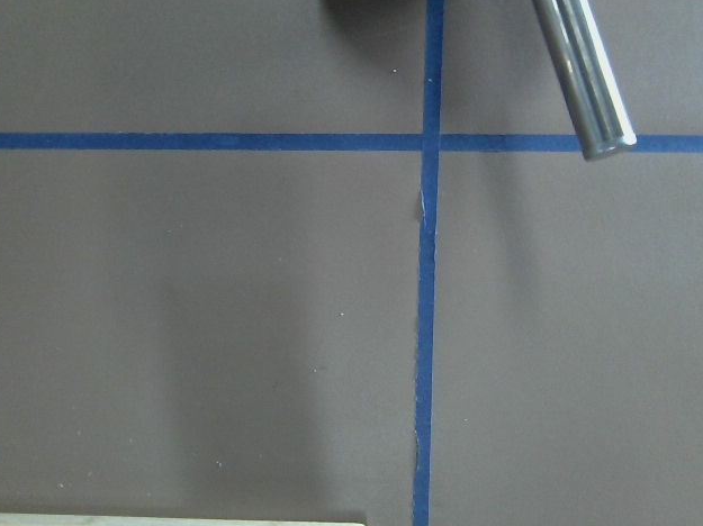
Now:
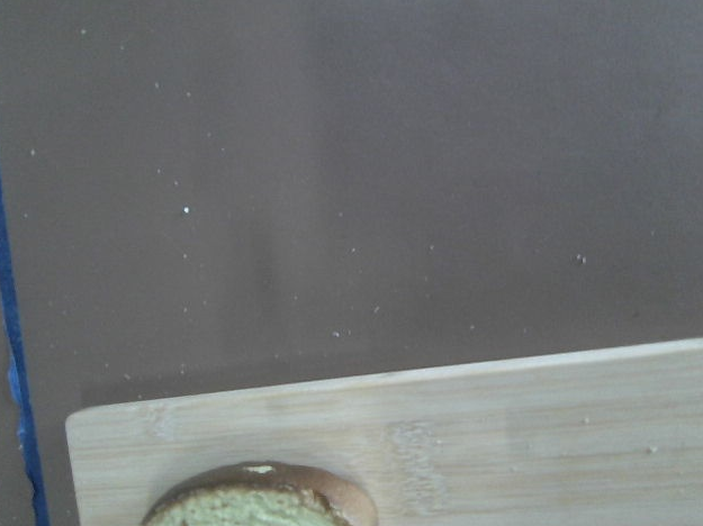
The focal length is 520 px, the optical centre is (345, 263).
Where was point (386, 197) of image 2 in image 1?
[106, 400]
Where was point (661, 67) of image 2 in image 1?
[285, 356]
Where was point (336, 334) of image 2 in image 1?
[61, 484]
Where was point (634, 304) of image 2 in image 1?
[248, 494]
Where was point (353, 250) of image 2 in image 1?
[80, 431]
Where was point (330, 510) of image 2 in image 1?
out of view
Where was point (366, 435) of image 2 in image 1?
out of view
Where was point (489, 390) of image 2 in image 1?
out of view
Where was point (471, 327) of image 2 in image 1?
[150, 494]
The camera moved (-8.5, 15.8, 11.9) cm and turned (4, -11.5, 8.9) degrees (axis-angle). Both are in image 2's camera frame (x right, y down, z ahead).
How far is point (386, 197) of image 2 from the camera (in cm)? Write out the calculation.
Same point in image 1: (106, 400)
Lens distortion: small
With the camera's turn undone = (106, 400) rotated by (-4, 11.5, -8.9) degrees = (244, 456)
Shift in y = 456 − 197 = 259 px
Pixels from centre = 456 − 263 = 193 px
Depth = (focal length × move down − pixels from centre × move ahead) ÷ shift = (520 × 15.8 − 193 × 11.9) ÷ 259 = (8216 − 2296.7) ÷ 259 = 5919.3 ÷ 259 = 22.9 cm
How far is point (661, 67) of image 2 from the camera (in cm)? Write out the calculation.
Same point in image 1: (285, 356)
Lens distortion: small
With the camera's turn undone = (285, 356) rotated by (-4, 11.5, -8.9) degrees = (407, 394)
Shift in y = 394 − 67 = 327 px
Pixels from centre = 394 − 263 = 131 px
Depth = (focal length × move down − pixels from centre × move ahead) ÷ shift = (520 × 15.8 − 131 × 11.9) ÷ 327 = (8216 − 1558.9) ÷ 327 = 6657.1 ÷ 327 = 20.4 cm
